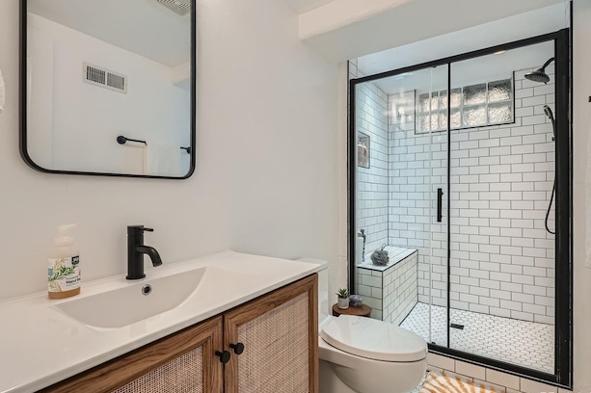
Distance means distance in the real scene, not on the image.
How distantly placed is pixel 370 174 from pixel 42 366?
2.55 meters

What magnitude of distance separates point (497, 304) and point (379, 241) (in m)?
1.14

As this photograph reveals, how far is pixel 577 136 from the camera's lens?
66.9 inches

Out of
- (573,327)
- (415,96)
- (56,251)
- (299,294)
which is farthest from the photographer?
(415,96)

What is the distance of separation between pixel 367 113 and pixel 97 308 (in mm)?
2419

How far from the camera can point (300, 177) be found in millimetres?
1956

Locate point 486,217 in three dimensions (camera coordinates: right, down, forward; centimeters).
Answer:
(169, 18, 273)

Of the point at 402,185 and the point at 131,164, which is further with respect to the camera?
the point at 402,185

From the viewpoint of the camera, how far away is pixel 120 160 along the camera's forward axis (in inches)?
41.0

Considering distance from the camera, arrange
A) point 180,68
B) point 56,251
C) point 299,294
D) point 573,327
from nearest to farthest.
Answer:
point 56,251, point 299,294, point 180,68, point 573,327

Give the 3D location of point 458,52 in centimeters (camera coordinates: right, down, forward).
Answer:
(127, -112, 242)

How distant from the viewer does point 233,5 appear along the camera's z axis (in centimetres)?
149

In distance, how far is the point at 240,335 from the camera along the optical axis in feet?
2.65

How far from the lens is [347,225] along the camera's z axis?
2.46 meters

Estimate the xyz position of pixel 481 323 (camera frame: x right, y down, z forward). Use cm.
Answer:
(155, 105, 256)

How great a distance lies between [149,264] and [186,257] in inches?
6.3

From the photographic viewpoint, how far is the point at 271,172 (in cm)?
170

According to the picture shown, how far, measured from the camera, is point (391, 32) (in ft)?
6.13

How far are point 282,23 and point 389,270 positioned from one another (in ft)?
6.43

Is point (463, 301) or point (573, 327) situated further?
point (463, 301)

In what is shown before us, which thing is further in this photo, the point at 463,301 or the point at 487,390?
the point at 463,301

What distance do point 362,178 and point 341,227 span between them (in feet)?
1.62

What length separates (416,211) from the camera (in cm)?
272
